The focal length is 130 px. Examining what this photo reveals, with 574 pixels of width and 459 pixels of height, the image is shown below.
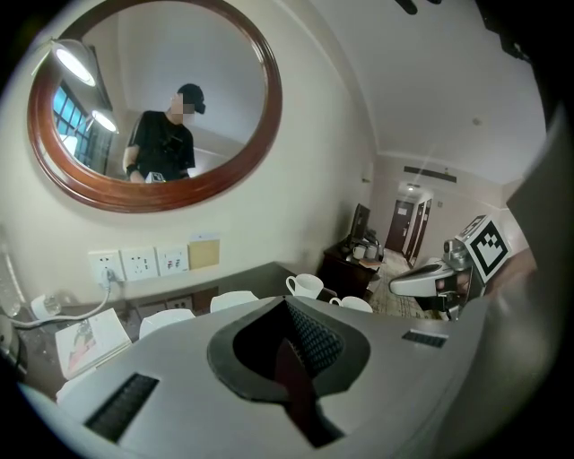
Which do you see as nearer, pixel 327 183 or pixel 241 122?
pixel 241 122

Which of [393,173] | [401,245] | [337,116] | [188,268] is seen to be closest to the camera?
[188,268]

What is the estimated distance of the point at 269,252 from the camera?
0.646 meters

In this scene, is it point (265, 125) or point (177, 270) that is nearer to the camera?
point (177, 270)

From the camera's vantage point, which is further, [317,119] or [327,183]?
[327,183]

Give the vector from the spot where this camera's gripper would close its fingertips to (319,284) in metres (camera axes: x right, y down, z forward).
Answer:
(0.103, 0.122, 0.278)

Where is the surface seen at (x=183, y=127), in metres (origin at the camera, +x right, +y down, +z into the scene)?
(-0.256, -0.256, 0.252)

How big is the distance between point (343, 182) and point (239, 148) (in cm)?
114.3

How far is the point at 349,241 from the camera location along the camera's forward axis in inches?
50.88

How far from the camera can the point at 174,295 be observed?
315 millimetres

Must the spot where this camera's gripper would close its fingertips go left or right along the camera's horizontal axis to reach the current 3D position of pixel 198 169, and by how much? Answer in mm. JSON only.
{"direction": "left", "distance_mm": 236}

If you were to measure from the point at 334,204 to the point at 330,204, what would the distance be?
0.294 ft

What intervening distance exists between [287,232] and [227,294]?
0.435 metres

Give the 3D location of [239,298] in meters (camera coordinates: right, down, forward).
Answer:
(-0.131, 0.212, 0.363)

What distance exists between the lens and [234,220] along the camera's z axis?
461 mm

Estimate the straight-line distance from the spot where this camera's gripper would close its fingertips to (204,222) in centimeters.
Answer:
37.5

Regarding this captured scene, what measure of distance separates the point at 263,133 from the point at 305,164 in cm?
32.0

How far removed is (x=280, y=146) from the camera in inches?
20.74

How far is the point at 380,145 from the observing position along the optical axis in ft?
8.485

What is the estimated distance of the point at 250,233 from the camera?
531mm

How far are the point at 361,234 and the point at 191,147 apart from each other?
6.040 ft

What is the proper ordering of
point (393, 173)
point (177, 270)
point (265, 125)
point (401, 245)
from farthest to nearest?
1. point (401, 245)
2. point (393, 173)
3. point (265, 125)
4. point (177, 270)

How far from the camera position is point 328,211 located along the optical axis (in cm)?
108.3

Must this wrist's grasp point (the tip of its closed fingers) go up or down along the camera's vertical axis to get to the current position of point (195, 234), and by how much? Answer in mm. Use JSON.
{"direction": "up", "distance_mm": 32}

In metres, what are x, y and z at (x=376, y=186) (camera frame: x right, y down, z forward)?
(2.476, -1.085, 3.133)

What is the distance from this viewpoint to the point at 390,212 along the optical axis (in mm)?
3197

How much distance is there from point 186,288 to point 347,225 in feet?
5.953
